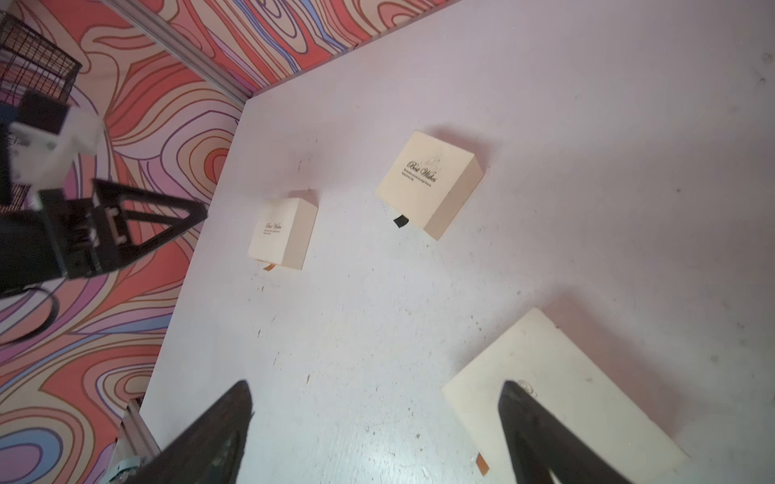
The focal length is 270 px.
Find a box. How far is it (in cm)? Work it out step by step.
Position in the image: (429, 184)
Opposite edges: (397, 157), (463, 203)
Apparent size = sqrt((463 - 397)**2 + (203 - 157)**2) = 80 px
Physical size ~ 8.6 cm
Depth = focal length * physical size / apparent size = 270 * 8.6 / 80 = 29.0 cm
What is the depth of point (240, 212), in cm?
55.0
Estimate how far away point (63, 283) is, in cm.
50.6
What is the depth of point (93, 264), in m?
0.217
